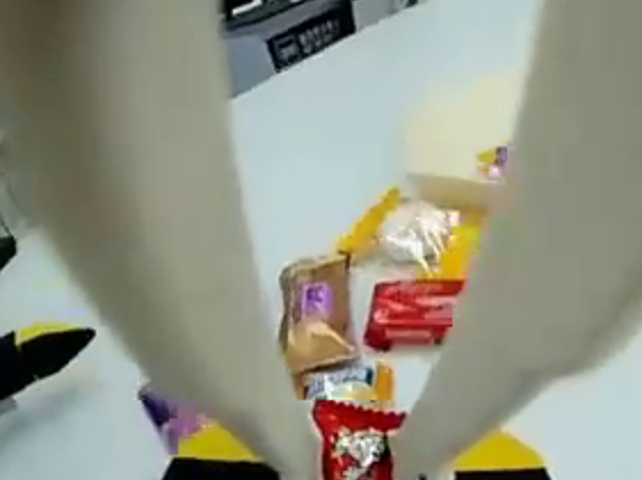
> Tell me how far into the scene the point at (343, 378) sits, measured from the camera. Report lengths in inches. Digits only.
7
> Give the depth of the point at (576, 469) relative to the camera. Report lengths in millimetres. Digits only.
127
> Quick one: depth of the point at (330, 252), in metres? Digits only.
0.28
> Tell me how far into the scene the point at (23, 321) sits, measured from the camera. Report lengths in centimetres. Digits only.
34
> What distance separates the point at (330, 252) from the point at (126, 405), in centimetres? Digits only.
14
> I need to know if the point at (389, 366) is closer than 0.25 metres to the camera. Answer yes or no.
yes
